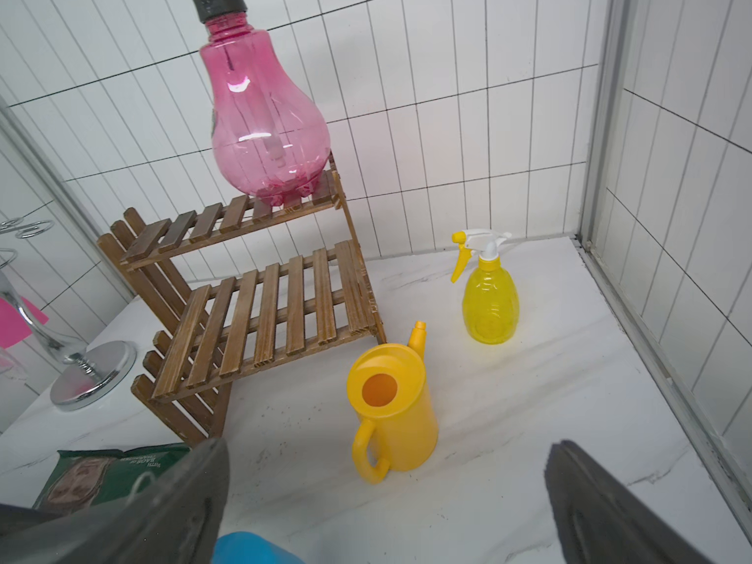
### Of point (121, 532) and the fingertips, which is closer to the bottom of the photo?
Point (121, 532) is closer to the bottom edge than the fingertips.

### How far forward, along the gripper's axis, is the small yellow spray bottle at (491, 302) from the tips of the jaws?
Something like 35.6 cm.

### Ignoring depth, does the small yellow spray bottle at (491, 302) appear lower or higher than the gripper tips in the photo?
In the photo, the small yellow spray bottle at (491, 302) appears higher than the gripper tips.

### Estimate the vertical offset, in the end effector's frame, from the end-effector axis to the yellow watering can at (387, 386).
The TCP, moving up or down in the gripper frame to center on the yellow watering can at (387, 386), needs to go 20.3 cm down.

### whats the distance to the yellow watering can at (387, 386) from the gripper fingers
The gap is 30.7 cm.

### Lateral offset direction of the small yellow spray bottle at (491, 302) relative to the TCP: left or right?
Right, judging by the image.

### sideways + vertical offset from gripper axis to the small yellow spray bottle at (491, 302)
Move the gripper 15.0 cm to the right and 17.1 cm down.

